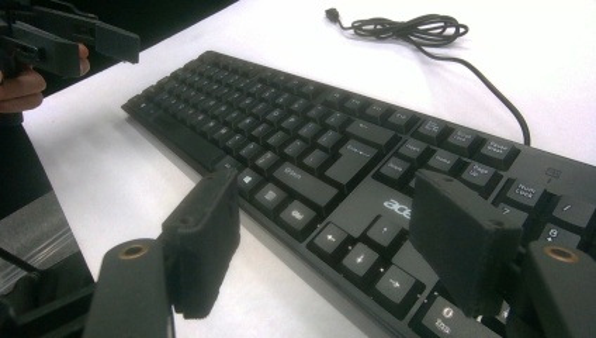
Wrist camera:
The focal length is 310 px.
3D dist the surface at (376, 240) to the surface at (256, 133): 12.5 cm
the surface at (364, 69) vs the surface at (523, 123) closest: The surface at (523, 123)
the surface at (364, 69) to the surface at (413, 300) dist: 23.4 cm
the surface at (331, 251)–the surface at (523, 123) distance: 14.8 cm
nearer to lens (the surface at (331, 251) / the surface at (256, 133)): The surface at (331, 251)
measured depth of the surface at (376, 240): 15.0 cm
